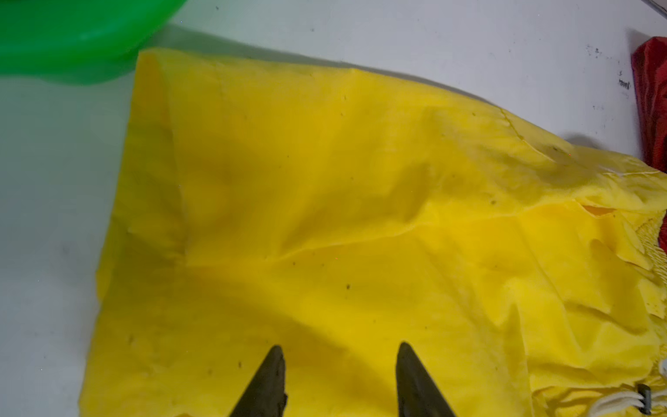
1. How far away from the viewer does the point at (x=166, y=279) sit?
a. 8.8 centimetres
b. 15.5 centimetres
b
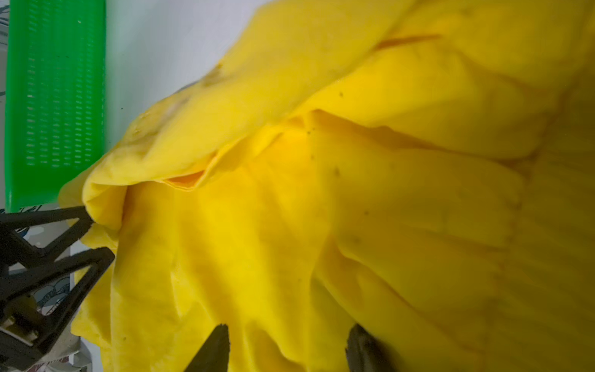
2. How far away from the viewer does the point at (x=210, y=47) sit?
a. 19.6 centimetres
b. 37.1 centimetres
a
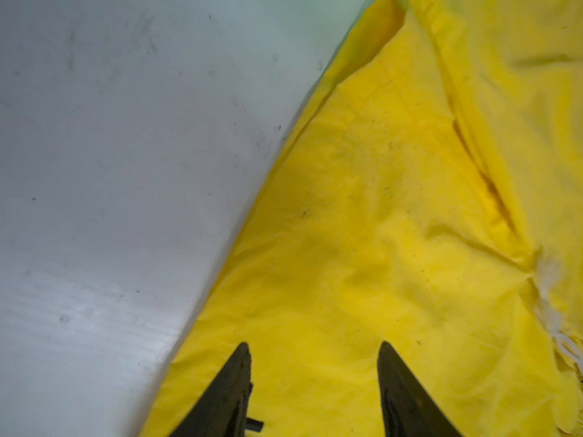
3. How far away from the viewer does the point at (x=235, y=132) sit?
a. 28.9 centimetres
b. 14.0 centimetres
b
